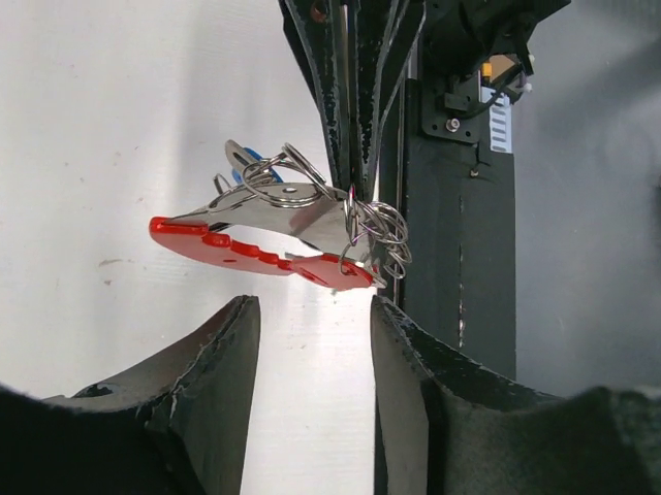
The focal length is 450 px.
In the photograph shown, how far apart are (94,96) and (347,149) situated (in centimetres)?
32.3

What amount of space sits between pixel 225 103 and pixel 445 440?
0.388 meters

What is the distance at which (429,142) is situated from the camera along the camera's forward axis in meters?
0.462

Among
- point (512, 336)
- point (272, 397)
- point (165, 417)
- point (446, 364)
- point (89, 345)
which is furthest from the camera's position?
point (512, 336)

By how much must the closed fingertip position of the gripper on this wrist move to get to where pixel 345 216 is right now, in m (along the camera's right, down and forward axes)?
(0.011, -0.030, 0.003)

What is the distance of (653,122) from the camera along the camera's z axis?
0.575 m

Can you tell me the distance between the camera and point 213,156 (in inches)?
15.38

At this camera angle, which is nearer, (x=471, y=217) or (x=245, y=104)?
(x=245, y=104)

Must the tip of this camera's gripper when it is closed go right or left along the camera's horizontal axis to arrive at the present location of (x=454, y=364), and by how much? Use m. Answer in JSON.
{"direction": "right", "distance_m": 0.030}

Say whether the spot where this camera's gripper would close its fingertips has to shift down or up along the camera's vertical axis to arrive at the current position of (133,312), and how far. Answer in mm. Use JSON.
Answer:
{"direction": "down", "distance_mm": 33}

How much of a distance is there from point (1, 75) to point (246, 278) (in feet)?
0.831

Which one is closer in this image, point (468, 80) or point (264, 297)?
point (264, 297)

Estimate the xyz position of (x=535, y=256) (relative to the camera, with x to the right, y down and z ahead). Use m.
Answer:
(0.221, 0.010, 0.487)

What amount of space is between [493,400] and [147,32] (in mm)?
427

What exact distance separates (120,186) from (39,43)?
0.442 feet

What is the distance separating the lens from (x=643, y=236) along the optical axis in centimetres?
54.2

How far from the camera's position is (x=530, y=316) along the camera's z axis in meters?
0.474

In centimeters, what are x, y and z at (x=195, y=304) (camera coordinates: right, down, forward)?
(-11.2, 4.7, 36.8)

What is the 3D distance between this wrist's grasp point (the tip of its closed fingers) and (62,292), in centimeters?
27.7

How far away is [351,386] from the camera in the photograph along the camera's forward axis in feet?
1.315

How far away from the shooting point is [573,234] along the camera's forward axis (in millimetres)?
508

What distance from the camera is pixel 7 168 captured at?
1.112ft

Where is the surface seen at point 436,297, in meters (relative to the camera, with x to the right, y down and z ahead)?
(0.103, 0.049, 0.440)

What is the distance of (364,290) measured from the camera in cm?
41.6

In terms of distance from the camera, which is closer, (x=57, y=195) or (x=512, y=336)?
(x=57, y=195)

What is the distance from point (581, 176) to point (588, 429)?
22.32 inches

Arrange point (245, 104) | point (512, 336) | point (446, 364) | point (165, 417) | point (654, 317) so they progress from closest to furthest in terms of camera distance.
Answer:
point (165, 417) → point (446, 364) → point (245, 104) → point (512, 336) → point (654, 317)
